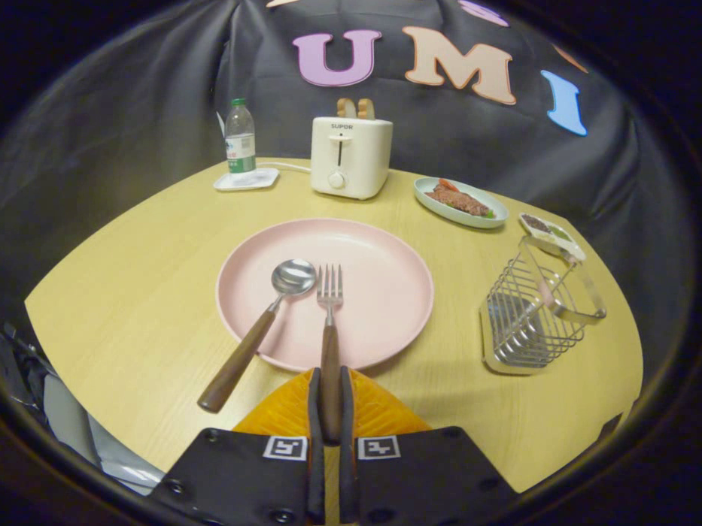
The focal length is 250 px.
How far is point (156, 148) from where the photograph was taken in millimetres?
537

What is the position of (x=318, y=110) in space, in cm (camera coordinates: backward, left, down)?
(-64.3, 9.2, -56.6)

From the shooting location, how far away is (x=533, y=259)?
149 millimetres

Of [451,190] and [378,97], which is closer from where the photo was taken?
[451,190]

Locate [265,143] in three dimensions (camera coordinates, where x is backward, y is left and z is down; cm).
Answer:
(-74.9, 29.7, -49.8)

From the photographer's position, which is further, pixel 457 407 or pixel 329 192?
pixel 329 192

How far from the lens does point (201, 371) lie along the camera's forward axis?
0.152m

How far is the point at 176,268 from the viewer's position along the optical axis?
249mm

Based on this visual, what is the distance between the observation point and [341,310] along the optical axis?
0.725 feet

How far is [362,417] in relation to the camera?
0.083 meters

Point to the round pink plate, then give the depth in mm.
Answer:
(390, 294), 241 mm

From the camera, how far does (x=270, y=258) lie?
26.6 cm

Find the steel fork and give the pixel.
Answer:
[329,347]

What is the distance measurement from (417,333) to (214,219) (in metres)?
0.351

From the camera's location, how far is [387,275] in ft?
0.869

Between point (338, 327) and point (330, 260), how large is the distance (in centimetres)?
9.9

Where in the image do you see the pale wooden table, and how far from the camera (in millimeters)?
(149, 294), 209 millimeters

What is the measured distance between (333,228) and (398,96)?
607 mm

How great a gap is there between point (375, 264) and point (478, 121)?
668mm
